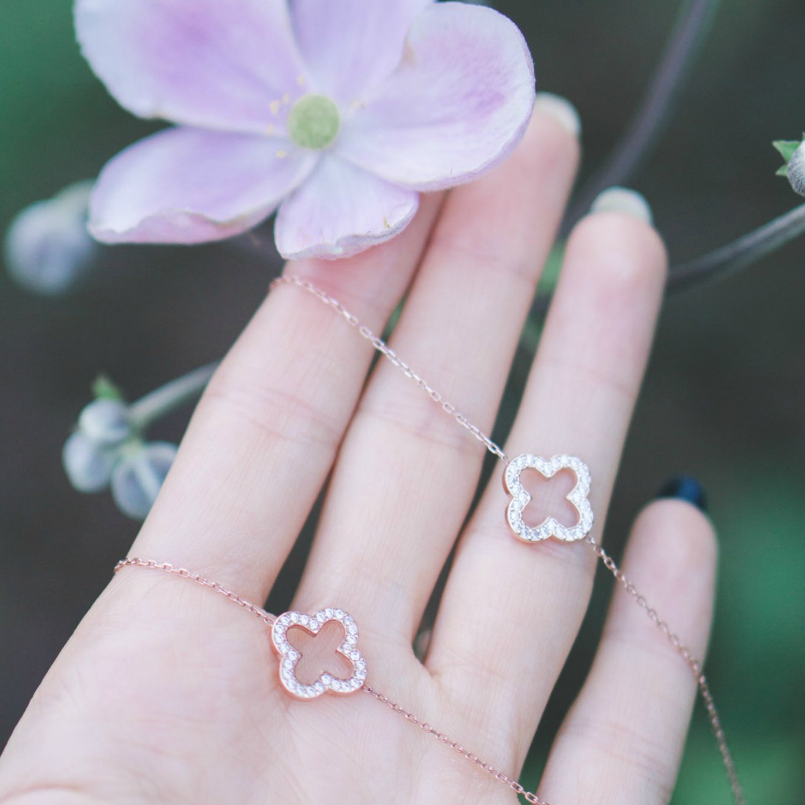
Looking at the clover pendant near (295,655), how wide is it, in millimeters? 14
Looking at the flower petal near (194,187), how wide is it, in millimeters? 16
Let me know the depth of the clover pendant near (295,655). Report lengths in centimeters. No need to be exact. 17
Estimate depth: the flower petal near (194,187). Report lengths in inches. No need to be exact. 7
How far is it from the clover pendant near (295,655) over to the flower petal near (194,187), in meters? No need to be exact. 0.07
